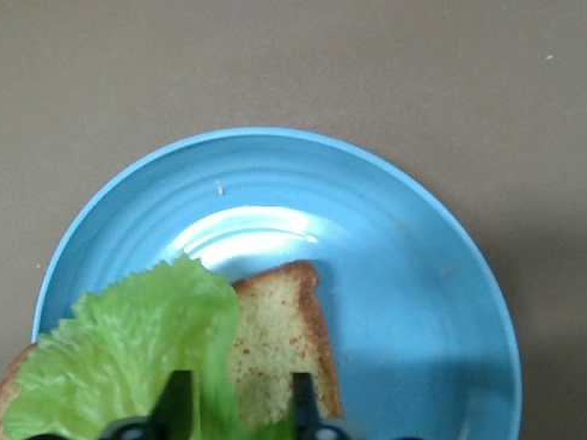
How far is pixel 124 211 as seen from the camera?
19.6 cm

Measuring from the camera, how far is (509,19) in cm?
19.2

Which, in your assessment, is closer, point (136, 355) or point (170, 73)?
point (136, 355)

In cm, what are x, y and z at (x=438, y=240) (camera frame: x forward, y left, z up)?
(17.7, -5.4, -0.8)

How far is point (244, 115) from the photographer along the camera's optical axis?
209 millimetres

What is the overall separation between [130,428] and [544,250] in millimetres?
167

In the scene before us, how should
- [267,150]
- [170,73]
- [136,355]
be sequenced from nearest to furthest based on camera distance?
1. [136,355]
2. [267,150]
3. [170,73]

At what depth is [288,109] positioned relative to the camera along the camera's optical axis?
0.206m

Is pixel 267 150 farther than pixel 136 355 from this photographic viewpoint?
Yes

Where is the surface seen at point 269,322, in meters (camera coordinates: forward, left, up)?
(0.180, 0.010, -0.040)

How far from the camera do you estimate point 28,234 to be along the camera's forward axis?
8.98 inches

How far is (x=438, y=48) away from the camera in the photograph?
196mm

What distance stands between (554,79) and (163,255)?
0.179 metres

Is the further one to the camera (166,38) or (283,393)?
(166,38)

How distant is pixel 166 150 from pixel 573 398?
19.3cm

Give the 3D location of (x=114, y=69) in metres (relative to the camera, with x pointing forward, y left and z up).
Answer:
(0.219, 0.086, 0.072)

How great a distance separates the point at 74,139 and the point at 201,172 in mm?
77

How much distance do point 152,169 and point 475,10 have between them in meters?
0.148

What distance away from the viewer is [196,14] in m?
0.212

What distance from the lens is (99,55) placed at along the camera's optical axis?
22.0cm

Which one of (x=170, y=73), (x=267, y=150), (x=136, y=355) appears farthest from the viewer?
(x=170, y=73)

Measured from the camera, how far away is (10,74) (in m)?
0.228

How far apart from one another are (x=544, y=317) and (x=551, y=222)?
0.126 feet
